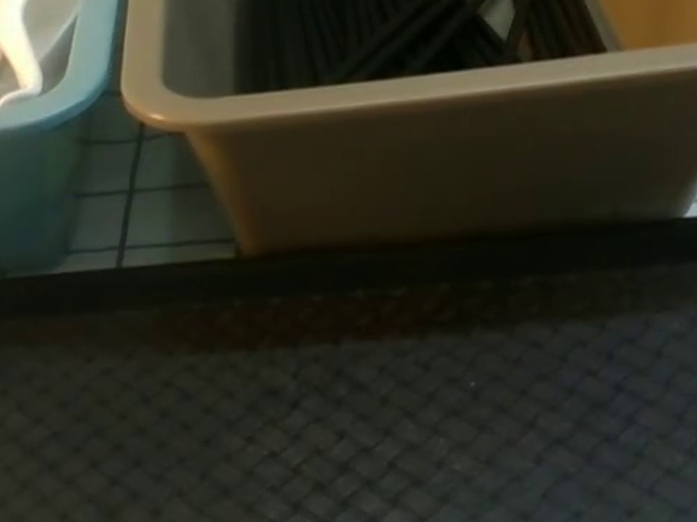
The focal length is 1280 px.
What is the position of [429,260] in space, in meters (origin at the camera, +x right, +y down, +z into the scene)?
(0.030, 0.000, 0.490)

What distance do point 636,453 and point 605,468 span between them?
12 mm

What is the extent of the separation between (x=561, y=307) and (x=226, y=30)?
239 mm

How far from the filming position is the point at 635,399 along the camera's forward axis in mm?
438

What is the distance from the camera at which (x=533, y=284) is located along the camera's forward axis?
488 mm

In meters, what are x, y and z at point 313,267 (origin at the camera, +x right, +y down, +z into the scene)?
(-0.013, 0.002, 0.490)

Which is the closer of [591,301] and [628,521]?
[628,521]

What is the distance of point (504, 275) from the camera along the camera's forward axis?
0.490 meters

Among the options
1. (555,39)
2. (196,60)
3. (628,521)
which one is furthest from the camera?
(555,39)

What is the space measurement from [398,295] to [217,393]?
0.264ft

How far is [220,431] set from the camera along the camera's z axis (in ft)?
1.445

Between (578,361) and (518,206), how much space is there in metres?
0.067

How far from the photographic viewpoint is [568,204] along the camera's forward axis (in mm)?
493

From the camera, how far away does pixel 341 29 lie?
2.117 feet

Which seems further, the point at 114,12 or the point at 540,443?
the point at 114,12

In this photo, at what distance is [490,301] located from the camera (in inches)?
19.03

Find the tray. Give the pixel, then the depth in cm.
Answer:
[283,478], 42.2 cm

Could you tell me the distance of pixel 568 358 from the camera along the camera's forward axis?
1.495ft
